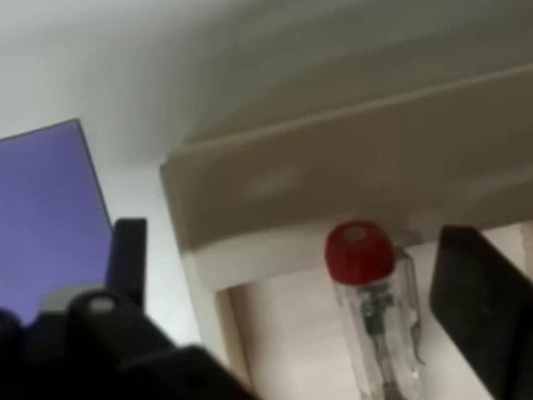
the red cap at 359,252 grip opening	1.6 cm
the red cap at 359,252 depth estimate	17.4 cm
